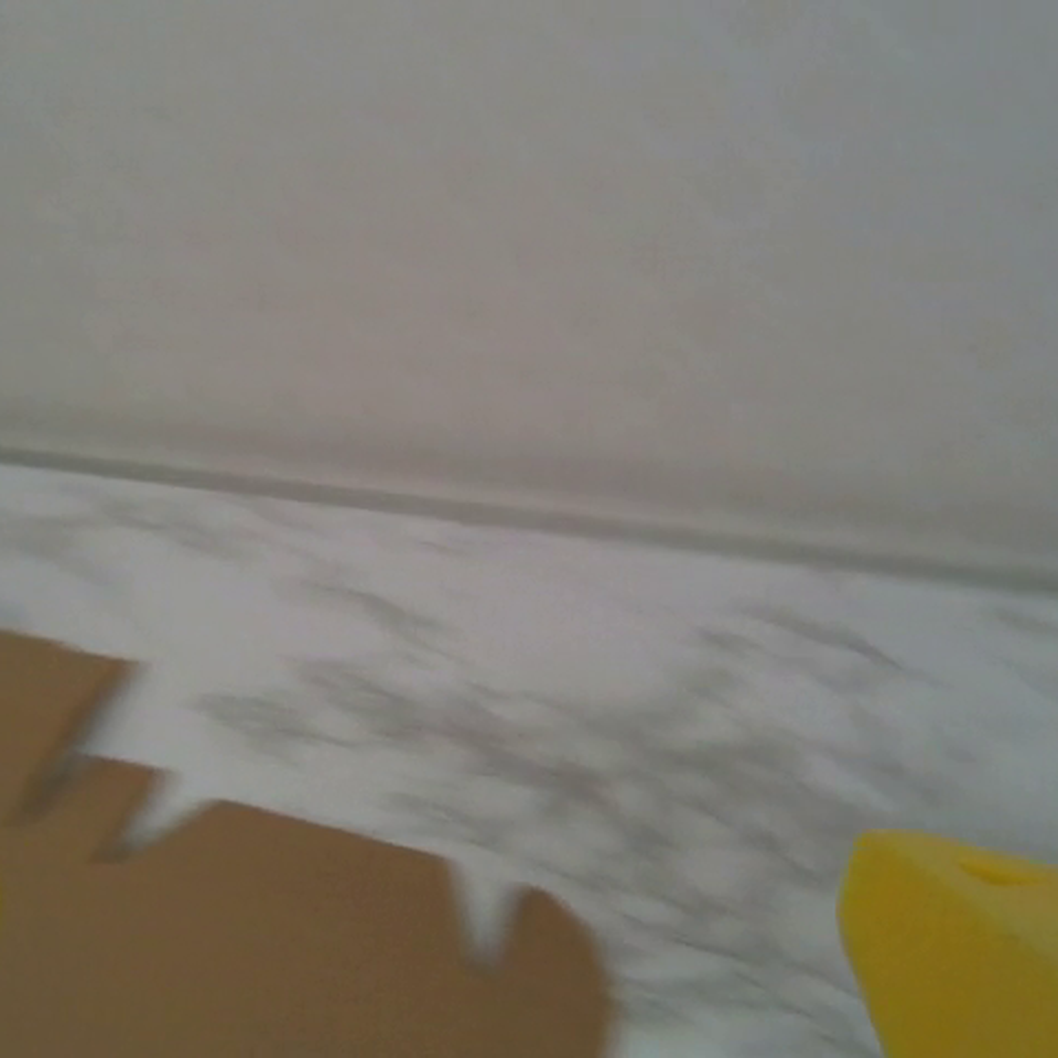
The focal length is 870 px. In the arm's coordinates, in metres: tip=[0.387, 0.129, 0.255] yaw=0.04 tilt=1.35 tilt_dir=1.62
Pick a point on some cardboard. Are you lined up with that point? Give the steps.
Cardboard: pixel (252, 935)
Spot straight below the gripper: below the picture
Error right in the picture ≈ -0.081 m
Error up in the picture ≈ 0.123 m
Picture right, in the arm's axes = (cos(yaw), sin(yaw)) = (cos(0.04), sin(0.04)) = (0.999, 0.040)
Picture up, in the arm's axes = (-sin(yaw), cos(yaw)) = (-0.040, 0.999)
Move = error right * picture right + error up * picture up = -0.081 * (0.999, 0.040) + 0.123 * (-0.040, 0.999) = (-0.086, 0.120) m
Goal = tip + move = (0.387, 0.129) + (-0.086, 0.120) = (0.301, 0.249) m
Length of the move = sqrt((-0.086)^2 + 0.120^2) = 0.148 m
Lined up (within 0.02 m)? 0.148 >= 0.02, so no
